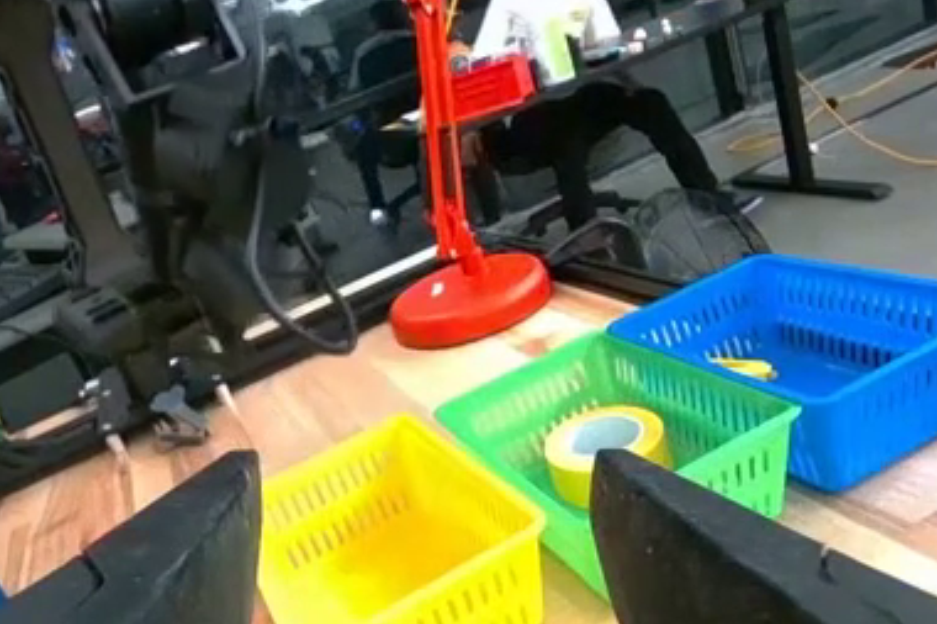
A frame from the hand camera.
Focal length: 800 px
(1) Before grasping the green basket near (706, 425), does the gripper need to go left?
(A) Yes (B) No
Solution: (B)
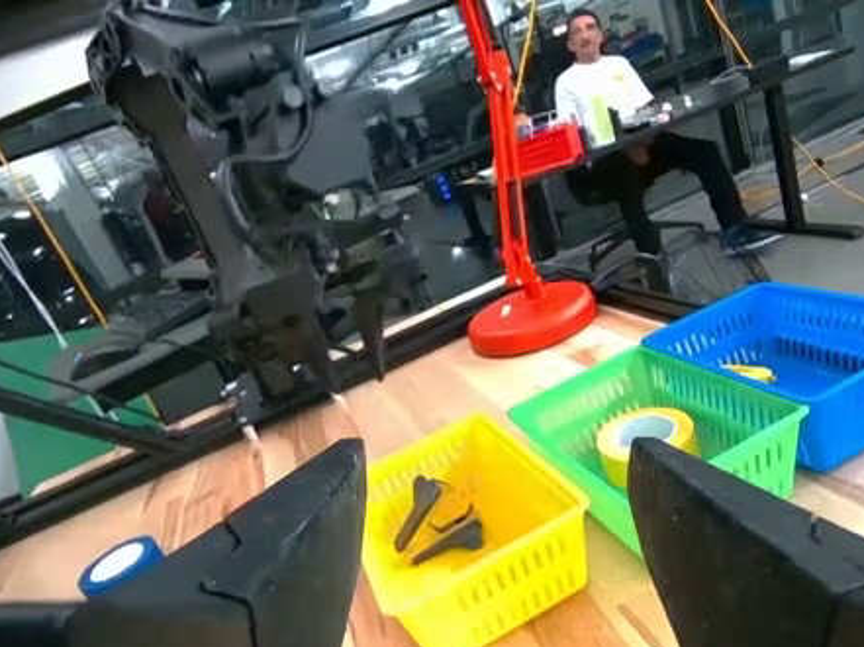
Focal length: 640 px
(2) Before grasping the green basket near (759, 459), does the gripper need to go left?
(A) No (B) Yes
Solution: (A)
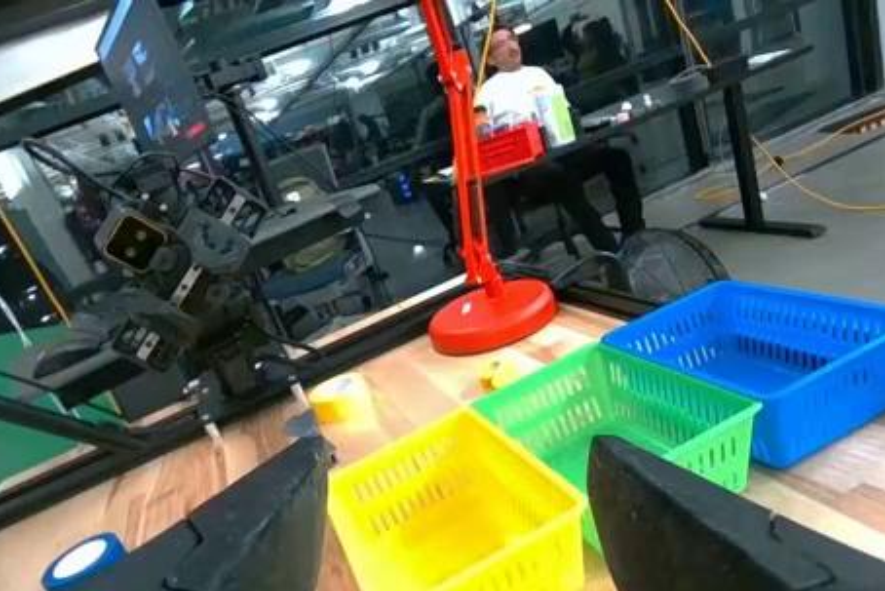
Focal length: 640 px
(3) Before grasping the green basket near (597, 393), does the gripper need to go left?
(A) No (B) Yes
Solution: (A)
